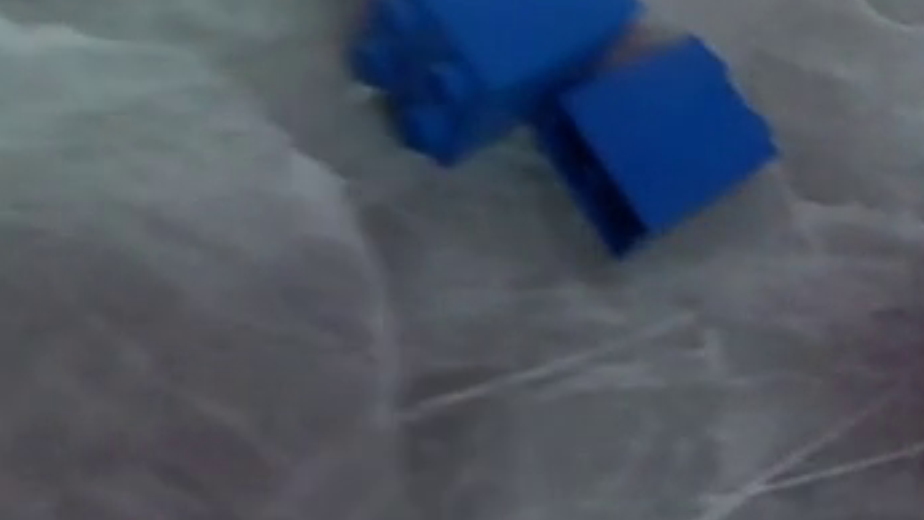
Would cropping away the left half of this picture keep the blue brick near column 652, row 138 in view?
Yes.

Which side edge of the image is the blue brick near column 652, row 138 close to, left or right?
Right.

